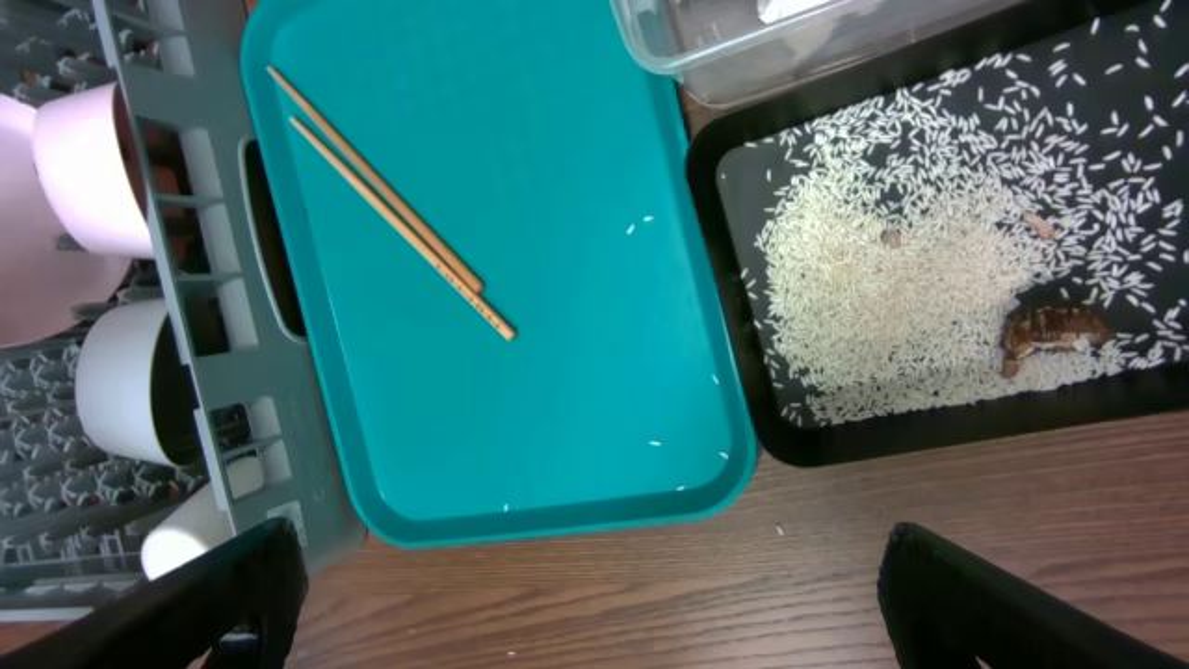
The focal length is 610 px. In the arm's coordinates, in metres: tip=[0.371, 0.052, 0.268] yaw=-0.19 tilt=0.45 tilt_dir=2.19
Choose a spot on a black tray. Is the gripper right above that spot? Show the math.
Black tray: pixel (1137, 393)
Where the gripper would land: (743, 339)
Error right in the picture ≈ 0.181 m
Error up in the picture ≈ -0.015 m
Picture right, in the arm's axes = (cos(yaw), sin(yaw)) = (cos(-0.19), sin(-0.19)) = (0.982, -0.189)
Picture up, in the arm's axes = (-sin(yaw), cos(yaw)) = (0.189, 0.982)
Move = error right · picture right + error up · picture up = 0.181 · (0.982, -0.189) + (-0.015) · (0.189, 0.982) = (0.175, -0.049) m
Target = tip + move = (0.371, 0.052) + (0.175, -0.049) = (0.546, 0.003) m
Length of the move = √(0.175² + (-0.049)²) = 0.182 m
Lined up (within 0.02 m)? 0.182 ≥ 0.02, so no
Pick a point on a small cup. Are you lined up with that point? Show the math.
Small cup: pixel (134, 389)
Where the gripper would land: (743, 339)
Error right in the picture ≈ -0.337 m
Error up in the picture ≈ -0.033 m
Picture right, in the arm's axes = (cos(yaw), sin(yaw)) = (cos(-0.19), sin(-0.19)) = (0.982, -0.189)
Picture up, in the arm's axes = (-sin(yaw), cos(yaw)) = (0.189, 0.982)
Move = error right · picture right + error up · picture up = -0.337 · (0.982, -0.189) + (-0.033) · (0.189, 0.982) = (-0.337, 0.031) m
Target = tip + move = (0.371, 0.052) + (-0.337, 0.031) = (0.034, 0.083) m
Length of the move = √((-0.337)² + 0.031²) = 0.338 m
Lined up (within 0.02 m)? 0.338 ≥ 0.02, so no
